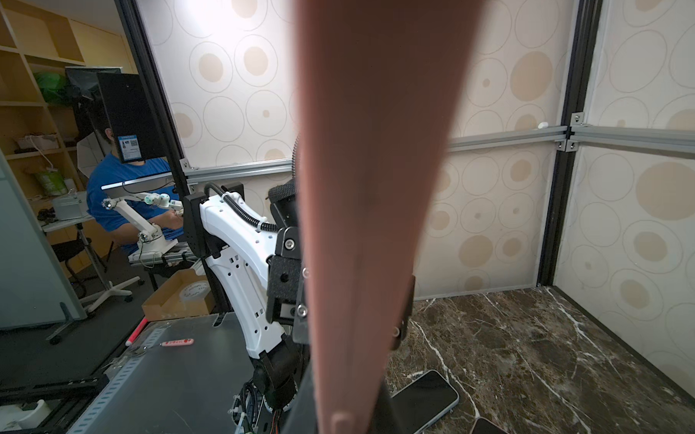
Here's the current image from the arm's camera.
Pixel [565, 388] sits 0.517 metres from the camera.
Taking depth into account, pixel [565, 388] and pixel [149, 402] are 0.874 metres apart.
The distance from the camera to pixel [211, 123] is 0.653 metres.
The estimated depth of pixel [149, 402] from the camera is 0.575 metres.
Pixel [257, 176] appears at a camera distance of 0.703 metres.
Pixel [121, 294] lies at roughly 2.265 metres from the camera.
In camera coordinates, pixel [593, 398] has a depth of 0.497 metres.
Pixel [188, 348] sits 0.702 metres from the camera.
